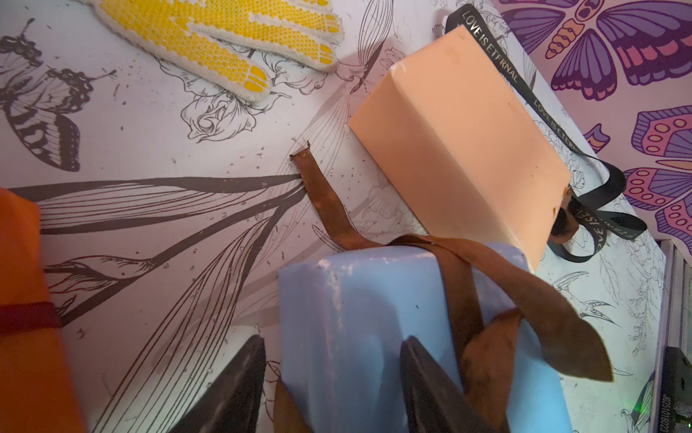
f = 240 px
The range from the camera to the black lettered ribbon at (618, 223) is 34 centimetres.
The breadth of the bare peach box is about 17 centimetres.
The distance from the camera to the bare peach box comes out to 17 centimetres.
